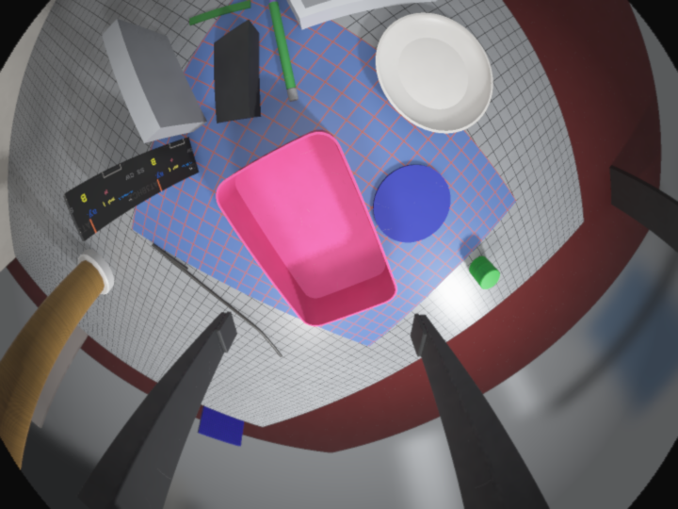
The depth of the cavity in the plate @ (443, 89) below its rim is 14 mm.
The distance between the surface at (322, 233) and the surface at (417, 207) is 119 mm.
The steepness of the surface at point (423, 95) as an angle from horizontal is 0 deg.
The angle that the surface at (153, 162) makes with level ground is 67 deg.
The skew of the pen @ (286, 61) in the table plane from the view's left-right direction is 80 deg.
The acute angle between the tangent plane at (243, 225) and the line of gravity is 0 deg.
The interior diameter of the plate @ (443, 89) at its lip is 134 mm.
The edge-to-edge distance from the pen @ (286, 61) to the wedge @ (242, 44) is 15 mm.
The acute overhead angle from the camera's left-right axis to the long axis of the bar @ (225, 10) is 2 deg.
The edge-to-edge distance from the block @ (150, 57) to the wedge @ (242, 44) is 11 mm.
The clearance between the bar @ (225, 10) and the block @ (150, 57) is 30 mm.
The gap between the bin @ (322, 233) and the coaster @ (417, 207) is 6 mm.
